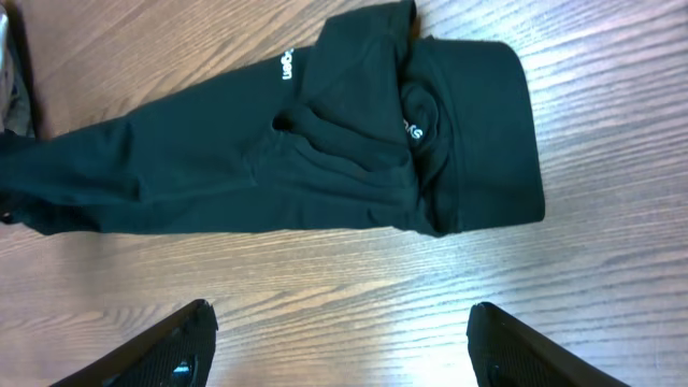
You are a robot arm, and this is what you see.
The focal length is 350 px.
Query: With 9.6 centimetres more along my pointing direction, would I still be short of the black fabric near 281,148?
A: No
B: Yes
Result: B
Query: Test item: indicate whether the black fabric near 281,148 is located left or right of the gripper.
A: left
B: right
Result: A
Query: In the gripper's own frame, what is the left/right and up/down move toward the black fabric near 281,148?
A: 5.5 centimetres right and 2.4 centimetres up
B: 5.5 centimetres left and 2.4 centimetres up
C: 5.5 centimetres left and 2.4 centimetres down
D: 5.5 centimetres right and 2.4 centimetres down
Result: C
